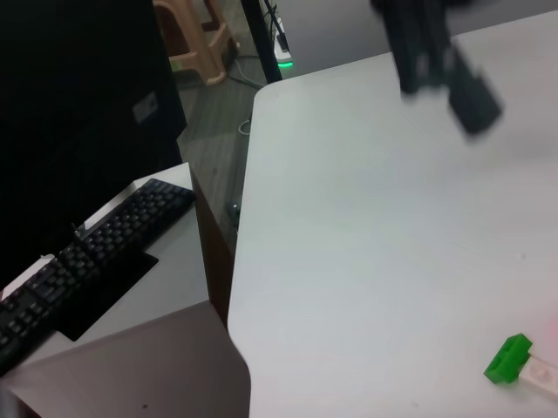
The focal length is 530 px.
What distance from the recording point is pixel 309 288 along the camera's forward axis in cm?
42.1

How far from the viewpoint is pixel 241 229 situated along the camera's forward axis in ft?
1.62

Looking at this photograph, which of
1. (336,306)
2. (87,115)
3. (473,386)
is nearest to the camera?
(473,386)

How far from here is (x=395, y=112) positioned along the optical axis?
1.841ft

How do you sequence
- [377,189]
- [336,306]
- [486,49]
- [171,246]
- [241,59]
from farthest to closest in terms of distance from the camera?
[241,59] > [171,246] > [486,49] > [377,189] > [336,306]

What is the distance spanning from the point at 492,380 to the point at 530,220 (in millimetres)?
142

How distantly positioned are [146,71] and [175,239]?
258 millimetres

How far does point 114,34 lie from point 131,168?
0.20 meters

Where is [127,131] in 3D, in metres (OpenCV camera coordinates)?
(-0.226, -0.118, 0.768)

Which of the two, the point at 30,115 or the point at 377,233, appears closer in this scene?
the point at 377,233

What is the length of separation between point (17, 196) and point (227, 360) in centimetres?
38.8

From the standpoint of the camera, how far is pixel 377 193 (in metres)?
0.48

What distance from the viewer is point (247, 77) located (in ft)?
7.52

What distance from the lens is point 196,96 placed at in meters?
2.34

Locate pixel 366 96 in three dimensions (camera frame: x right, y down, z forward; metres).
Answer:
(0.094, -0.132, 0.601)

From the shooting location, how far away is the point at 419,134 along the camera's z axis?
52.4 centimetres

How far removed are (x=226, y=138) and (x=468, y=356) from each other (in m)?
1.75

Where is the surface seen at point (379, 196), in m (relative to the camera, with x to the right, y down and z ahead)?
(0.086, -0.014, 0.475)

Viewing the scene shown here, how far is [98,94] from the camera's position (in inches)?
27.63

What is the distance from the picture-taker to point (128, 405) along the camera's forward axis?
846 mm

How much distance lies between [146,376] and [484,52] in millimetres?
646

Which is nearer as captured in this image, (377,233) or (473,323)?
(473,323)
